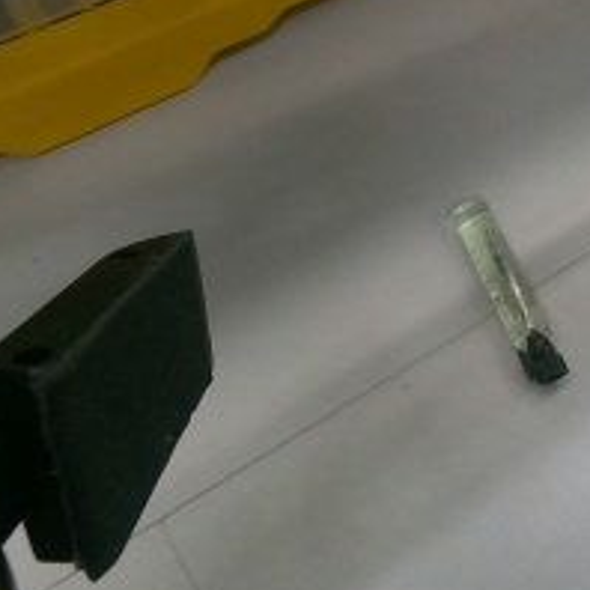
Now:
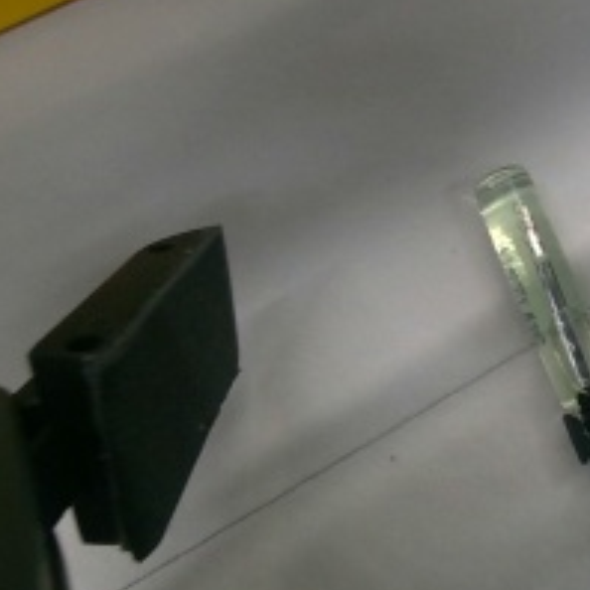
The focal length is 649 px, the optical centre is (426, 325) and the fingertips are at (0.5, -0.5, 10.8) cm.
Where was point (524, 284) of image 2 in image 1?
[487, 273]
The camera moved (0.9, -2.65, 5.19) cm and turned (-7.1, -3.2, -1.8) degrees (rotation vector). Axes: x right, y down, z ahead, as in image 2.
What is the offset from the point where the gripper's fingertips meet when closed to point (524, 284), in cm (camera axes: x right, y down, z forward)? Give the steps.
In image 1: (487, 273)
Lens distortion: small
Corrected for the turn = (487, 273) rotated by (7.1, 3.2, 1.8) degrees = (528, 193)
Disparity in y = 193 - 284 = -91 px
Pixels from centre = 193 - 325 = -132 px
Depth = (focal length * move down - pixels from centre * move ahead) / disparity = (649 * (-2.65) - (-132) * 5.19) / (-91) = (-1719.85 - (-685.08)) / (-91) = -1034.77 / (-91) = 11.4 cm
Right of the camera = (x - centre x) * depth / focal length = (524 - 426) * 11.4 / 649 = 1.7 cm
Down from the camera = (y - centre y) * depth / focal length = (284 - 325) * 11.4 / 649 = -0.7 cm
From the fingertips = (right, down, depth) - fingertips = (1.7, -0.7, 11.4) - (0.5, -0.5, 10.8) = (1.2, -0.2, 0.6) cm
Is that point where the fingertips would close? maybe
